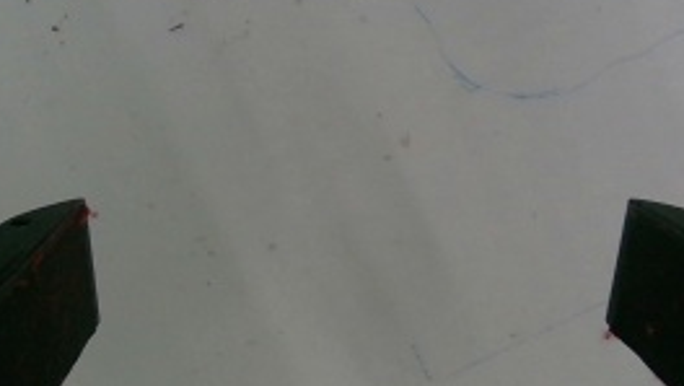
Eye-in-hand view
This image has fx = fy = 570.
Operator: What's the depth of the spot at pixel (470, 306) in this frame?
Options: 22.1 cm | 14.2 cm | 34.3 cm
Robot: 22.1 cm
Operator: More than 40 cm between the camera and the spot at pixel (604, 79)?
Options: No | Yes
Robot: No
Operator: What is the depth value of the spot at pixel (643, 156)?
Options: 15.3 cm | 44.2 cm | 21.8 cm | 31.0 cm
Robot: 21.8 cm
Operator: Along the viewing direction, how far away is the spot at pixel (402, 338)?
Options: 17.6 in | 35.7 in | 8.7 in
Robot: 8.7 in
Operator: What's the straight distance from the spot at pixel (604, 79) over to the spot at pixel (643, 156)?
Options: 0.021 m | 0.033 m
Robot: 0.033 m
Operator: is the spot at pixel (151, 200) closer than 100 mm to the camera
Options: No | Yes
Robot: No
